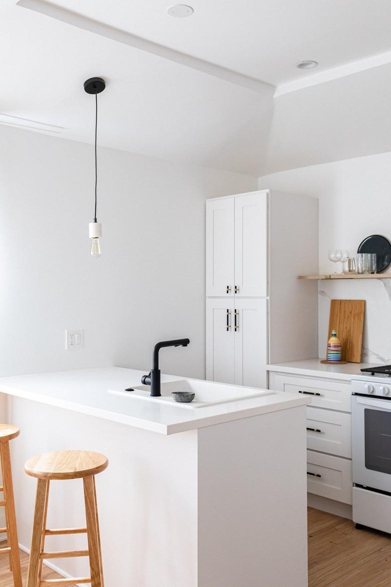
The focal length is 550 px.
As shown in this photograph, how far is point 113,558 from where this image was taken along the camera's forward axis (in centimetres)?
238

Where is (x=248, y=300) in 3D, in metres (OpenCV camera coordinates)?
(0.38, 0.05, 3.92)

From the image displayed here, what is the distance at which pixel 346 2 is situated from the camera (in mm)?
2336

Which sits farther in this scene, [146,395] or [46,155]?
[46,155]

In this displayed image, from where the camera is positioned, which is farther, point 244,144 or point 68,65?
point 244,144

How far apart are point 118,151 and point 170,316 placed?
1.21 meters

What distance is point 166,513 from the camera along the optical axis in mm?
2113

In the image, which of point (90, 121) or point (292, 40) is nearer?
point (292, 40)

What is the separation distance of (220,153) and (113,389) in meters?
2.14

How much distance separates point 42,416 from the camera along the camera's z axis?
287 cm

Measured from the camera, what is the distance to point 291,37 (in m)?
2.64

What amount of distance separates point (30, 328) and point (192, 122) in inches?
65.4

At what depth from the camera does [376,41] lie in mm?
2707

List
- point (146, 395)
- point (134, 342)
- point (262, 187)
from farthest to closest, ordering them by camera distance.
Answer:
point (262, 187), point (134, 342), point (146, 395)

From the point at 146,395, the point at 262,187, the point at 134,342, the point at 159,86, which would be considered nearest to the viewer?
the point at 146,395

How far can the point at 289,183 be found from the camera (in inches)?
173

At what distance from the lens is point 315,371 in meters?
3.52

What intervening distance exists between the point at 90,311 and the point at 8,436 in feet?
3.68

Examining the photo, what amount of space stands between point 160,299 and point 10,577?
6.37 feet

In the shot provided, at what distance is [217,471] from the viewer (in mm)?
2061

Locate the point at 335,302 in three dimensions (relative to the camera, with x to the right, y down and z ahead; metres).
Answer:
(1.04, 0.07, 4.07)

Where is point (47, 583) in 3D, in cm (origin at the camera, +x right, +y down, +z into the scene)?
(-58, 114, 214)

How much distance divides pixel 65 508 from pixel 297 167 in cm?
299
